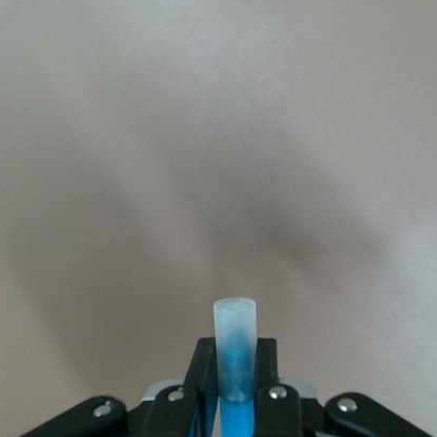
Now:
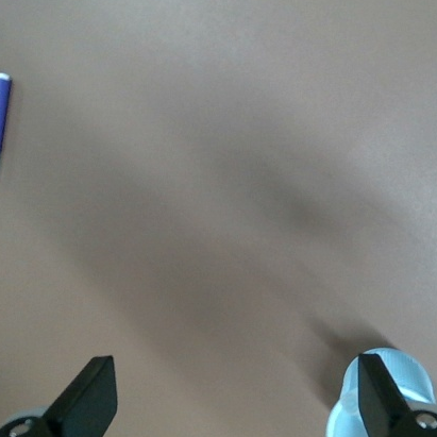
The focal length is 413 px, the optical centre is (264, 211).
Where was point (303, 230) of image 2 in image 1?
[291, 349]
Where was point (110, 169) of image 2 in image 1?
[69, 221]
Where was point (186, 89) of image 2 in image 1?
[180, 146]
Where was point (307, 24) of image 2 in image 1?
[339, 102]
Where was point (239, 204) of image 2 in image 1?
[217, 300]
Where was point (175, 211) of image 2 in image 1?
[138, 289]
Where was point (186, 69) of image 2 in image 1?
[185, 123]
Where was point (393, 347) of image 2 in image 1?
out of view
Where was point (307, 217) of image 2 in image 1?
[299, 335]
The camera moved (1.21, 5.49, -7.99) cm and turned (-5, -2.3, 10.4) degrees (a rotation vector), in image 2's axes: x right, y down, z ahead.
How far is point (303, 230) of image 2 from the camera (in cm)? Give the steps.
In image 1: (291, 349)
Lens distortion: small
With the camera's turn undone = (291, 349) rotated by (5, 2.3, -10.4) degrees = (328, 302)
Parallax in y = 302 - 230 = 72 px
Pixels from centre = 302 - 211 = 91 px
Depth = (focal length * move down - pixels from centre * move ahead) / parallax = (413 * 5.49 - 91 * (-7.99)) / 72 = (2267.37 - (-727.09)) / 72 = 2994.46 / 72 = 41.6 cm
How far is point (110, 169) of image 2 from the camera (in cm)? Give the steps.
In image 1: (69, 221)
Lens distortion: small
With the camera's turn undone = (69, 221) rotated by (5, 2.3, -10.4) degrees = (91, 218)
Parallax in y = 218 - 169 = 49 px
Pixels from centre = 218 - 211 = 7 px
Depth = (focal length * move down - pixels from centre * move ahead) / parallax = (413 * 5.49 - 7 * (-7.99)) / 49 = (2267.37 - (-55.93)) / 49 = 2323.3 / 49 = 47.4 cm
